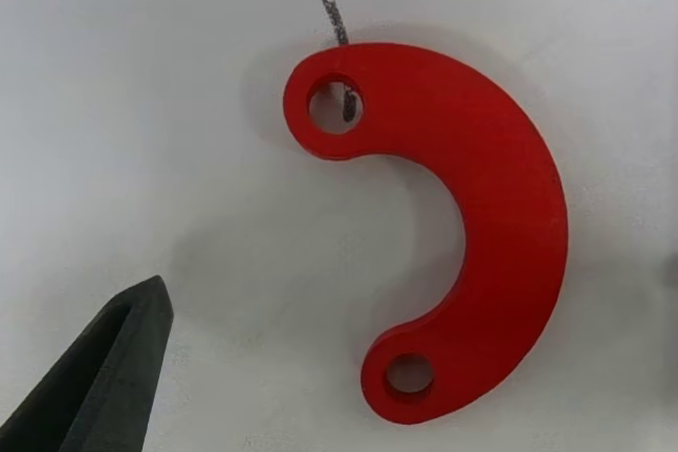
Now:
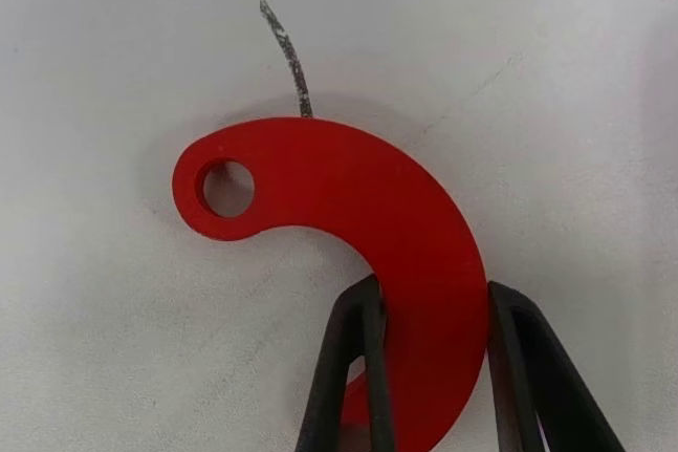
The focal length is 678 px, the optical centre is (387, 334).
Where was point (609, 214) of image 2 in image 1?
[637, 191]
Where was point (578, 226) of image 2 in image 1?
[607, 201]
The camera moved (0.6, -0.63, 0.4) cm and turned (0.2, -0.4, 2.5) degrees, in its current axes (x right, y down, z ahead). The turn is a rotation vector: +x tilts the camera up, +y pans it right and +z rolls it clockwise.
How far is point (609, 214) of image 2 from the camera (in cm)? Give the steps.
In image 1: (637, 191)
Lens distortion: small
With the camera's turn undone = (637, 191) rotated by (-0.2, 0.4, -2.5) degrees = (636, 182)
Parallax in y = 182 - 214 = -32 px
Pixels from centre = 182 - 334 = -152 px
Depth = (focal length · move down - pixels from centre · move ahead) / parallax = (678 · (-0.63) - (-152) · 0.4) / (-32) = (-427.14 - (-60.8)) / (-32) = -366.34 / (-32) = 11.4 cm
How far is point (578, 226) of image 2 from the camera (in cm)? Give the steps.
In image 1: (607, 201)
Lens distortion: small
With the camera's turn undone = (607, 201) rotated by (-0.2, 0.4, -2.5) degrees = (606, 194)
Parallax in y = 194 - 226 = -32 px
Pixels from centre = 194 - 334 = -140 px
Depth = (focal length · move down - pixels from centre · move ahead) / parallax = (678 · (-0.63) - (-140) · 0.4) / (-32) = (-427.14 - (-56)) / (-32) = -371.14 / (-32) = 11.6 cm
